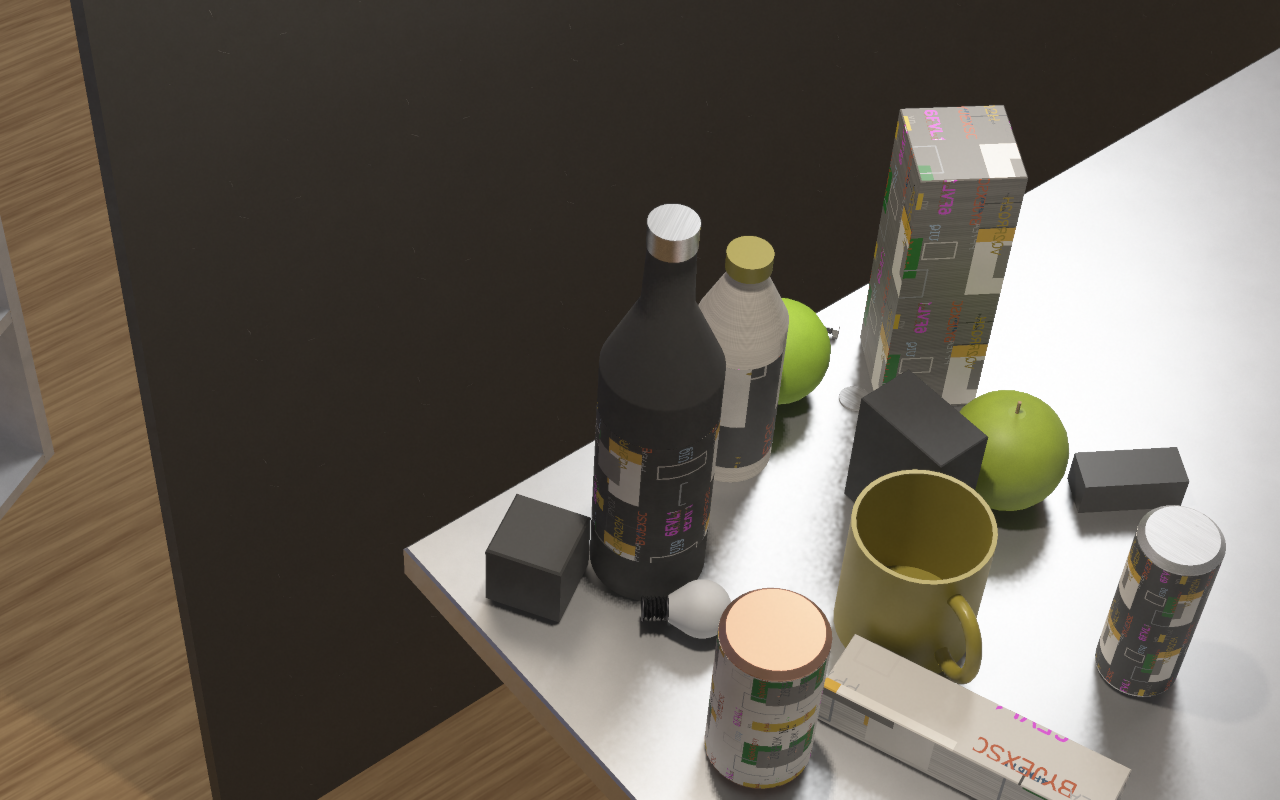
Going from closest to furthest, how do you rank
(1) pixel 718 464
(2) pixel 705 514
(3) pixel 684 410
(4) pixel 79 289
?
(3) pixel 684 410
(2) pixel 705 514
(1) pixel 718 464
(4) pixel 79 289

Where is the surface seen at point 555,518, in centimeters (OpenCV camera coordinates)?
(-5.4, 7.5, 141.2)

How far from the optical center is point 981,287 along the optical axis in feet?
4.838

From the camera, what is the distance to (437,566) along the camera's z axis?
4.746 ft

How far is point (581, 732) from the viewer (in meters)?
1.366

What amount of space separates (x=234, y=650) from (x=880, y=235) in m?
0.806

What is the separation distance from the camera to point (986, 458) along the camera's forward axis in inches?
57.16

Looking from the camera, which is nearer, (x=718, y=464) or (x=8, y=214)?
(x=718, y=464)

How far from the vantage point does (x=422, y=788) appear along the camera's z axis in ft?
7.541

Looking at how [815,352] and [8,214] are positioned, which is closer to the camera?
[815,352]

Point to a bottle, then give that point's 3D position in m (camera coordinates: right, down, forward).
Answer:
(749,356), at (0.070, -0.028, 1.414)

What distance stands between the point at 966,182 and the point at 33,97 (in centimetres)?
191.1

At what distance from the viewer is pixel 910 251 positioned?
1442 mm

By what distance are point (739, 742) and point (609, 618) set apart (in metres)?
0.153

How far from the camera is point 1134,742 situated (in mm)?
1381

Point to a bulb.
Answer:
(690,608)

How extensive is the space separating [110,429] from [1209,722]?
1.567 metres

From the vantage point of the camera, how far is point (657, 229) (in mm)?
1233

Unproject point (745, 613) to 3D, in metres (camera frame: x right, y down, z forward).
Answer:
(0.061, 0.123, 1.281)
